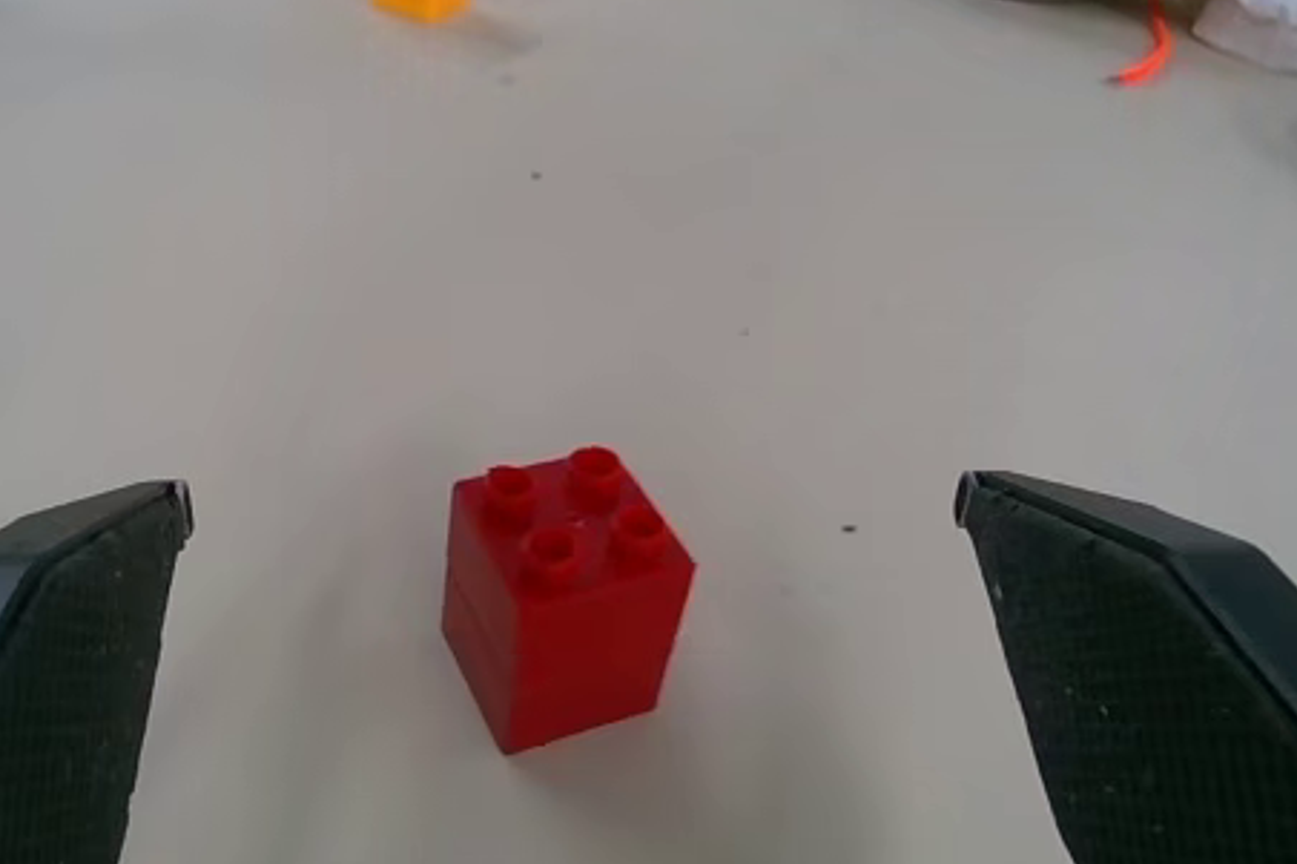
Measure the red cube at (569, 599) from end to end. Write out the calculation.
Physical span ≈ 4.6 cm
Edges: (525, 466), (610, 722)
Apparent span = √((610 - 525)² + (722 - 466)²) = 270 px
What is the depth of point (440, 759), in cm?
18.2
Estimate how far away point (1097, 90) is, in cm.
48.2
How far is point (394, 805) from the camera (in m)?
0.174
